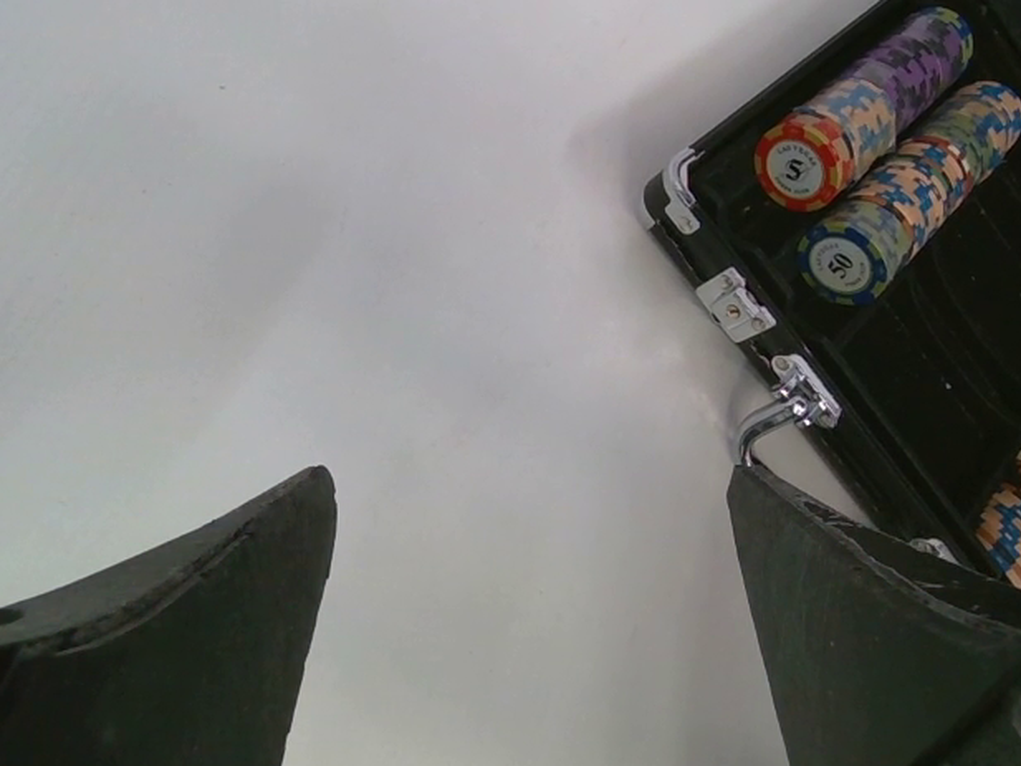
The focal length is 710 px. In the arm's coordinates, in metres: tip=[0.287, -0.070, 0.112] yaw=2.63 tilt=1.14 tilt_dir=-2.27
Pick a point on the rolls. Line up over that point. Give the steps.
Rolls: at (919, 186)
Spot straight below the gripper: (420, 514)
Gap right in the image ≈ 0.197 m
Gap up in the image ≈ 0.138 m
Image right, in the arm's axes = (cos(yaw), sin(yaw)) = (cos(2.63), sin(2.63)) = (-0.872, 0.490)
Image up, in the arm's axes = (-sin(yaw), cos(yaw)) = (-0.490, -0.872)
Move = gap right × image right + gap up × image up = 0.197 × (-0.872, 0.490) + 0.138 × (-0.490, -0.872) = (-0.239, -0.024) m
Goal = tip + move = (0.287, -0.070) + (-0.239, -0.024) = (0.048, -0.094) m
Distance to move = √((-0.239)² + (-0.024)²) = 0.240 m
Lined up before moving (within 0.02 m)? 0.240 ≥ 0.02, so no
